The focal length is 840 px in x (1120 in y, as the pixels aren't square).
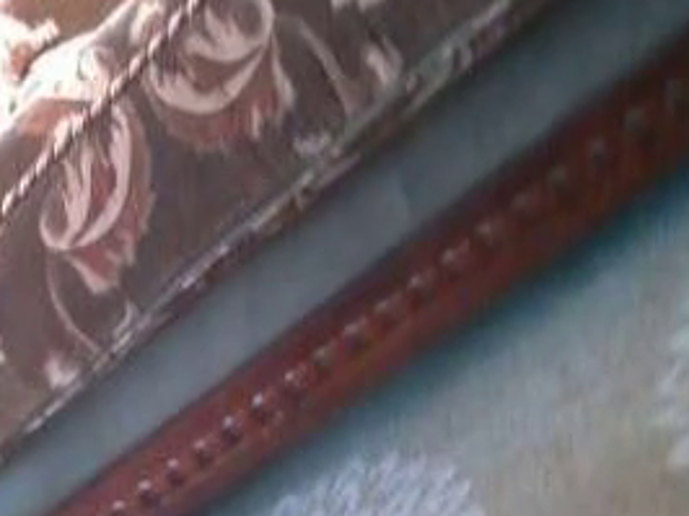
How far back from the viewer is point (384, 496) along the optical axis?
93.2 cm

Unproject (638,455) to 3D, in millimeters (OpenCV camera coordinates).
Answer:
(245, 128, 764)

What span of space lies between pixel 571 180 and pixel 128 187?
17.50 inches

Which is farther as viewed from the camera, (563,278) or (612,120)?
(563,278)

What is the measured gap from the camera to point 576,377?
0.895 metres

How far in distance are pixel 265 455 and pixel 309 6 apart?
381 mm

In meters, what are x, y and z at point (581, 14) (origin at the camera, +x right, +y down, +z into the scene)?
(0.219, -0.171, 0.887)

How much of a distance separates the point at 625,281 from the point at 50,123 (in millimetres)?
618

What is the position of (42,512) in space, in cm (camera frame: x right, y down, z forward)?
(-36.9, 23.1, 97.4)

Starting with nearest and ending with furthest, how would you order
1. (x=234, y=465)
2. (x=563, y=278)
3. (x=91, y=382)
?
(x=91, y=382) → (x=234, y=465) → (x=563, y=278)

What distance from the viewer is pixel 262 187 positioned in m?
0.814

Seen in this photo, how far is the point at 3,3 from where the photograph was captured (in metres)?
1.649

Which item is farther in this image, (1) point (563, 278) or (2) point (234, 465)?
(1) point (563, 278)

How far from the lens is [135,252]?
2.703ft

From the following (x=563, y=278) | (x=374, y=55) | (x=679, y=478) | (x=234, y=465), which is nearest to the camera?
(x=679, y=478)

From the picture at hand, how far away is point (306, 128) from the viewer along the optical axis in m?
0.805

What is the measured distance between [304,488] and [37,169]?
1.449 ft

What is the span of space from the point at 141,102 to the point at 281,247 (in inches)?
7.70

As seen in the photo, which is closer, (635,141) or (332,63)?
(332,63)

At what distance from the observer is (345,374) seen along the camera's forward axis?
36.98 inches

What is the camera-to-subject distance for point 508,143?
3.001 ft

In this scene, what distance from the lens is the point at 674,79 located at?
90.8 cm

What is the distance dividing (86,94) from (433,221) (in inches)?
14.64
